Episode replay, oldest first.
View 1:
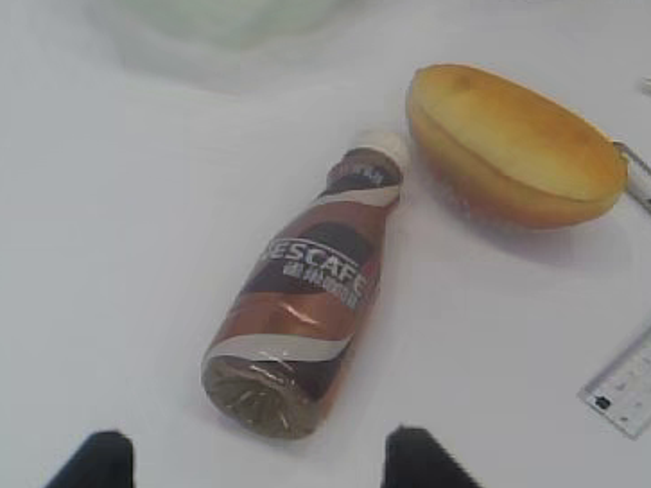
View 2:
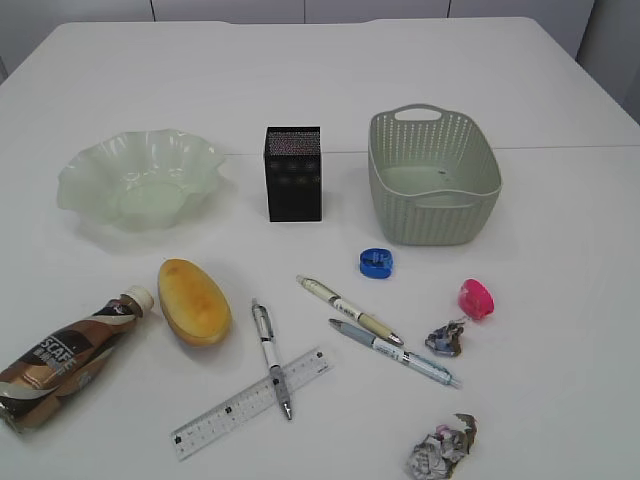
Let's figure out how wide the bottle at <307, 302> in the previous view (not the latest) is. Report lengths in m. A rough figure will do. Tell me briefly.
Roughly 0.05 m.

